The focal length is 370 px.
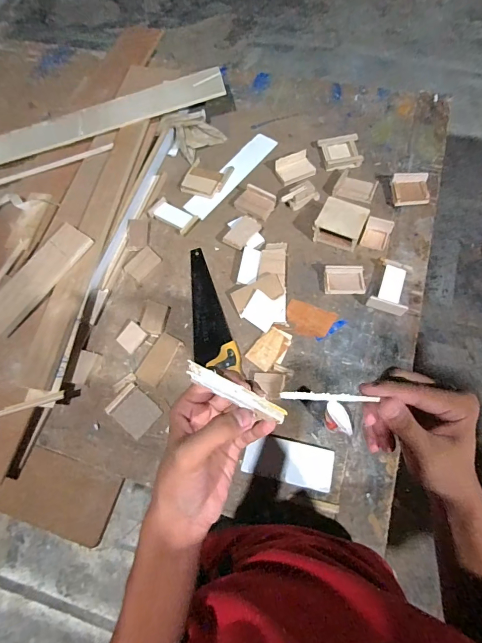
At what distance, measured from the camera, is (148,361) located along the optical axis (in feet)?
2.680

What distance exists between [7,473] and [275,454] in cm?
53.0

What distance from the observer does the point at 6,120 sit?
114.3cm

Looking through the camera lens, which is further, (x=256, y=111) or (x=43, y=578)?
(x=43, y=578)

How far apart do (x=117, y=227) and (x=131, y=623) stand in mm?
819

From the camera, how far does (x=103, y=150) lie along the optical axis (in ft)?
3.286

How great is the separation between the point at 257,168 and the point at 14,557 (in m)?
1.602

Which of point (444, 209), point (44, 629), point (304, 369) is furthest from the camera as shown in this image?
point (444, 209)

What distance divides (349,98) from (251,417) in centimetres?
112.3

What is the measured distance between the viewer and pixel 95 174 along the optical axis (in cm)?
97.4

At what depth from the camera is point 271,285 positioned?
0.829 m

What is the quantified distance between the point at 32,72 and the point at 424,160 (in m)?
1.257

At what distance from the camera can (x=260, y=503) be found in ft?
2.326

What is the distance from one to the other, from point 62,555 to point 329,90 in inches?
72.66

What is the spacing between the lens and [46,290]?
82.4 centimetres

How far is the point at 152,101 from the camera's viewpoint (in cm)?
102.3

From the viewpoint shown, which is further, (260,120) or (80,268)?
(260,120)

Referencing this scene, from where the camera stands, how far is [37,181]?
0.993 metres

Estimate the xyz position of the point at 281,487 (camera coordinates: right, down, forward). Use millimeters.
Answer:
(78, 316, 706)

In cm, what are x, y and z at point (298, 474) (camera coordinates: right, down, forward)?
(10.7, 28.5, 69.2)

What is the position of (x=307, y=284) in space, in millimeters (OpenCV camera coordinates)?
(155, -86, 859)

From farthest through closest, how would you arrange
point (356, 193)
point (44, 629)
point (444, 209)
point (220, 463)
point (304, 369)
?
1. point (444, 209)
2. point (44, 629)
3. point (356, 193)
4. point (304, 369)
5. point (220, 463)
